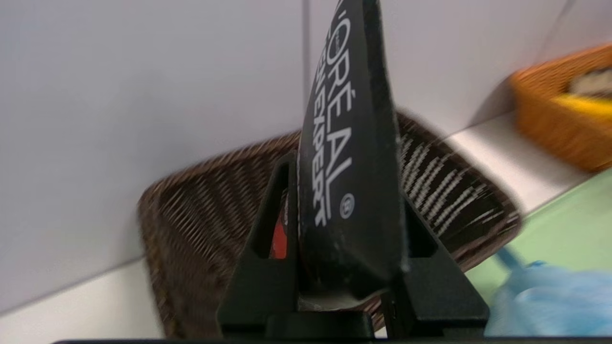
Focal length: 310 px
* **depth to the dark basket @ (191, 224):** 30 cm.
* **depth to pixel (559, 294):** 21 cm.
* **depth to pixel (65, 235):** 29 cm.
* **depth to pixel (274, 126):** 32 cm.
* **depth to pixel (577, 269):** 32 cm.
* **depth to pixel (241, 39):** 25 cm.
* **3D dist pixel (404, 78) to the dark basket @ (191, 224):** 29 cm.
